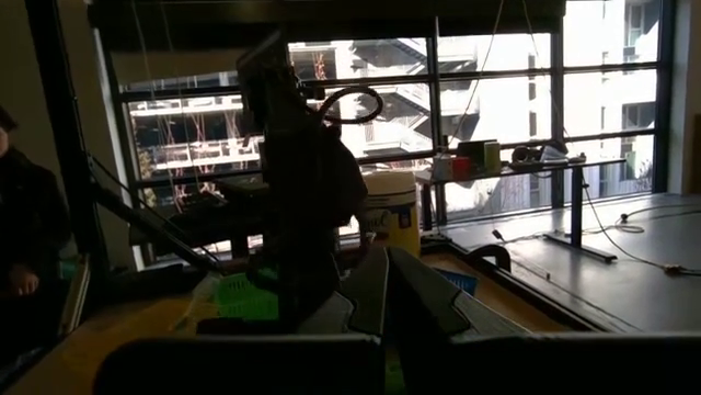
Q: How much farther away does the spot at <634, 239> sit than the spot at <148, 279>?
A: The gap is 2.24 m.
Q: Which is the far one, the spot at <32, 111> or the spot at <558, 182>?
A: The more distant is the spot at <558, 182>.
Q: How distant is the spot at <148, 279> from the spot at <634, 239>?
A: Close to 3.58 m.
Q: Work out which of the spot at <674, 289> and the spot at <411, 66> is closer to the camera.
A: It's the spot at <674, 289>.
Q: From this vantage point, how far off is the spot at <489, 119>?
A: Somewhere near 3.71 m.
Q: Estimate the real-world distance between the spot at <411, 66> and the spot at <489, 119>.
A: Roughly 0.99 m in a straight line.
